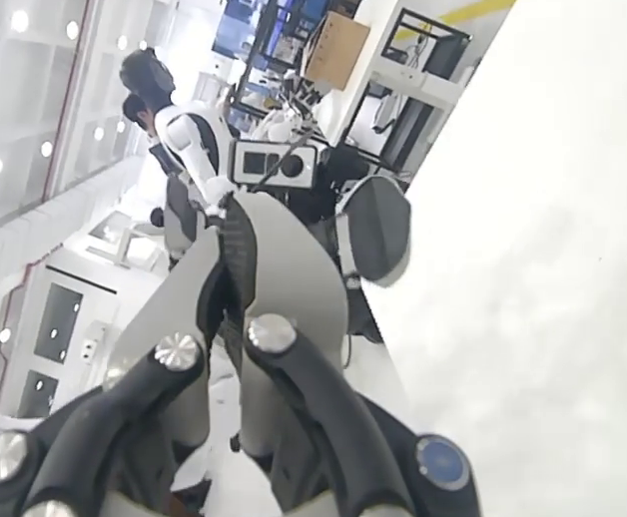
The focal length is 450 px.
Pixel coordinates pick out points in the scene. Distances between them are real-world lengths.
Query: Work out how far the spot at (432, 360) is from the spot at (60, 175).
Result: approx. 528.1 centimeters
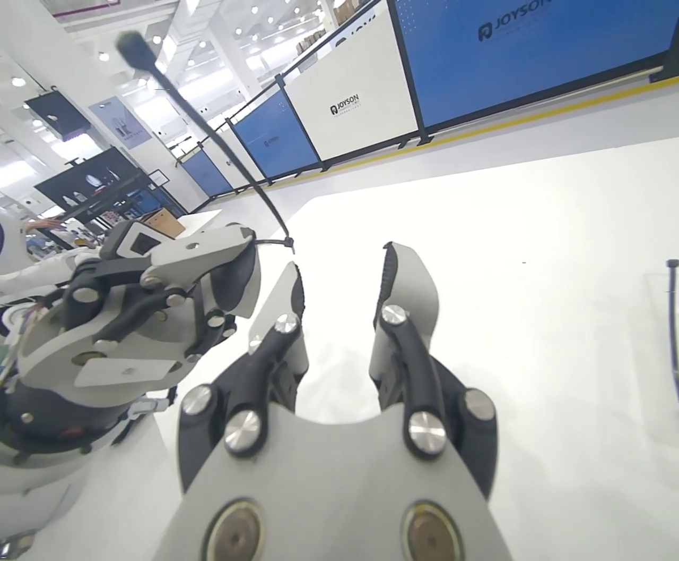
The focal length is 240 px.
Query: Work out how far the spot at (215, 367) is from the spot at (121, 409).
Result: approx. 22.5 centimeters
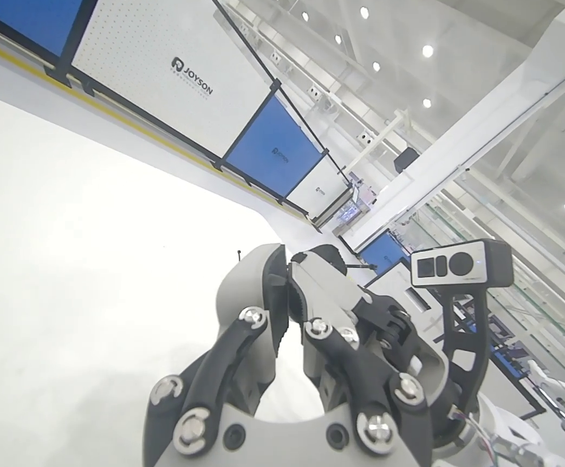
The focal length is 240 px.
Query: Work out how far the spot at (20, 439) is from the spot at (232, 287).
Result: approx. 16.0 centimeters
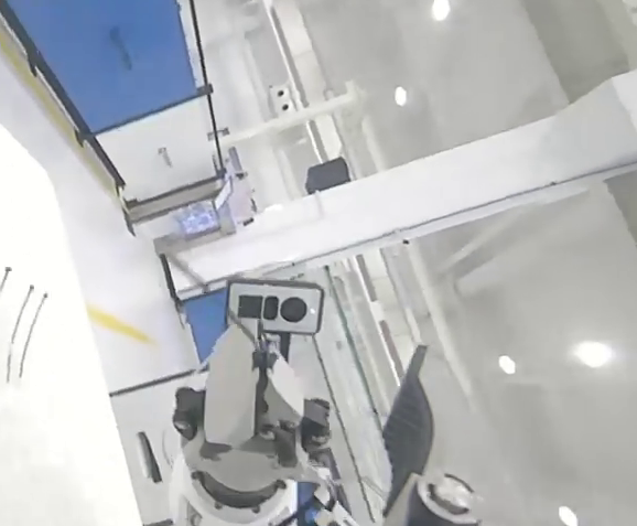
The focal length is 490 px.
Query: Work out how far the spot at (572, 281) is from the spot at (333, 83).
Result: approx. 247.2 centimeters
